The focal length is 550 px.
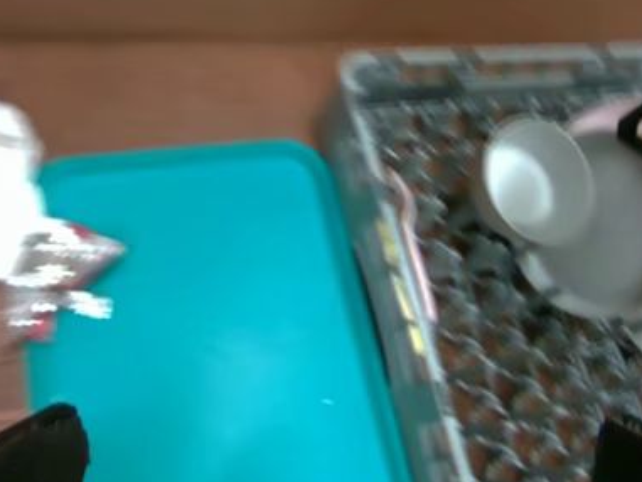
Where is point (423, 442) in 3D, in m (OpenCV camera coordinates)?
(0.090, 0.176, 0.475)

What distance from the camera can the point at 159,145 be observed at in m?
0.577

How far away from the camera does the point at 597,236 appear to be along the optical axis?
53.8 cm

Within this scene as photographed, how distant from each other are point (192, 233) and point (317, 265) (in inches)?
5.07

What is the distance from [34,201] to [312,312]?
278mm

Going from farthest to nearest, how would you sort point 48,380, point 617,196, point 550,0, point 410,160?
1. point 550,0
2. point 410,160
3. point 617,196
4. point 48,380

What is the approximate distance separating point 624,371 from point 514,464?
0.577ft

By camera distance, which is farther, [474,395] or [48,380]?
[474,395]

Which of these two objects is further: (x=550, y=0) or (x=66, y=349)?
(x=550, y=0)

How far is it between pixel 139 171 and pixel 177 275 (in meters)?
0.117

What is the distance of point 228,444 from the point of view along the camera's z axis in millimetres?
486

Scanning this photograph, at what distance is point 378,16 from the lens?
65.5 cm

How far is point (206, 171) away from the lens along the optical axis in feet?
1.885

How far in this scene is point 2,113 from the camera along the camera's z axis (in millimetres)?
459

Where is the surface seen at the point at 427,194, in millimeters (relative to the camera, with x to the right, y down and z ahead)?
(121, -53, 618)

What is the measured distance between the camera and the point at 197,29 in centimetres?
62.2

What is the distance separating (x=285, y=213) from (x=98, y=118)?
0.216m

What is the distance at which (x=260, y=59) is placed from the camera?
0.647 m

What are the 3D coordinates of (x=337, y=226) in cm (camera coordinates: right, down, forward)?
(1.8, -1.5, 58.0)

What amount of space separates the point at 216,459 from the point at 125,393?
3.84 inches

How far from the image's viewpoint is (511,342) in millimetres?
576

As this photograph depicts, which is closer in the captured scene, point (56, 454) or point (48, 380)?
point (56, 454)

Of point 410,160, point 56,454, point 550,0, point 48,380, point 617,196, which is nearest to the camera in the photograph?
point 56,454
